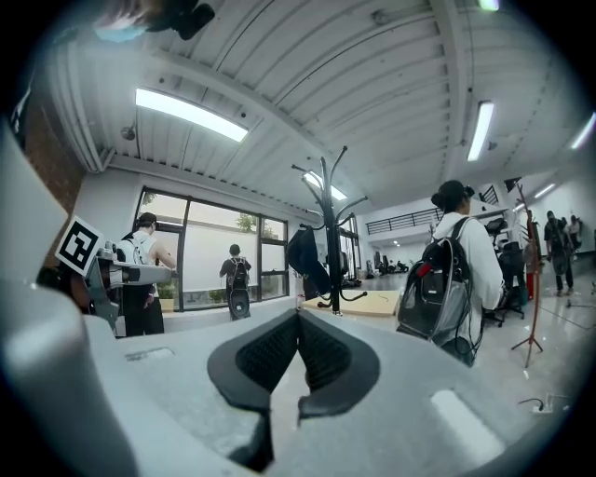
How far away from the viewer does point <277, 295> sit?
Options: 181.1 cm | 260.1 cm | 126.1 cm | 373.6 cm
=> 373.6 cm
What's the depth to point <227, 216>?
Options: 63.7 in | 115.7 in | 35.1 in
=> 115.7 in
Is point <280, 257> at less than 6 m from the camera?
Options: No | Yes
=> Yes
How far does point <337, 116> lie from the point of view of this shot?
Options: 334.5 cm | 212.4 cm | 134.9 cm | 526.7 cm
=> 134.9 cm
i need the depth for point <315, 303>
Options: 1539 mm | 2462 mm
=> 1539 mm
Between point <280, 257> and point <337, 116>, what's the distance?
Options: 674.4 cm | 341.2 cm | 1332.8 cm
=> 341.2 cm
